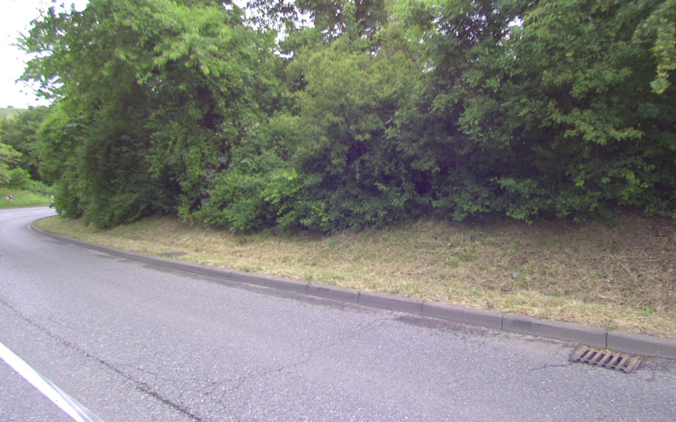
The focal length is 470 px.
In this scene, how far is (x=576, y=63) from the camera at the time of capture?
571 cm

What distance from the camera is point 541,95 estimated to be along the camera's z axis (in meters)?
6.60

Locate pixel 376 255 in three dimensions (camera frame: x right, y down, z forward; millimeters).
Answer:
(696, 775, 8577)

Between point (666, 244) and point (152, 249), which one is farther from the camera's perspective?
point (152, 249)

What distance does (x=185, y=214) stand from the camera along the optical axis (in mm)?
13694

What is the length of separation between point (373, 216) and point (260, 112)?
21.7 ft

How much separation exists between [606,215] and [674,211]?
85cm

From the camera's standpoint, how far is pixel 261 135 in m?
12.8

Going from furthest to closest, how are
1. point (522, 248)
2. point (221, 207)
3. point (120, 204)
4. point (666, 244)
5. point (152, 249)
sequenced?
point (120, 204)
point (221, 207)
point (152, 249)
point (522, 248)
point (666, 244)

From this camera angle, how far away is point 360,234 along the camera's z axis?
953cm

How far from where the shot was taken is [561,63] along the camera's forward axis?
5.77 m

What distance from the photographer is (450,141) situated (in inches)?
317

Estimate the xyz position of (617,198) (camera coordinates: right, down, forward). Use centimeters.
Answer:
(421, -18, 701)

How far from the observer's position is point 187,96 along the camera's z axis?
1302 cm

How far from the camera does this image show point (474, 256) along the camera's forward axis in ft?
24.3

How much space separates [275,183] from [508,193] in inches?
207

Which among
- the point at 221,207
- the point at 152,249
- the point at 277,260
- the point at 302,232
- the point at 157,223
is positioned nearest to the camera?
the point at 277,260

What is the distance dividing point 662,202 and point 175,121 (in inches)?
464

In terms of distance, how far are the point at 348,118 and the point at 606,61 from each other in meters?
4.41

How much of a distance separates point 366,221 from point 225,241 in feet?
14.2

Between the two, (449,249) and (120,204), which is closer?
(449,249)

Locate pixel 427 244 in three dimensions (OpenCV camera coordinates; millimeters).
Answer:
(1557, 570, 8253)

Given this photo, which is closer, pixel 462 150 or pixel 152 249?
pixel 462 150
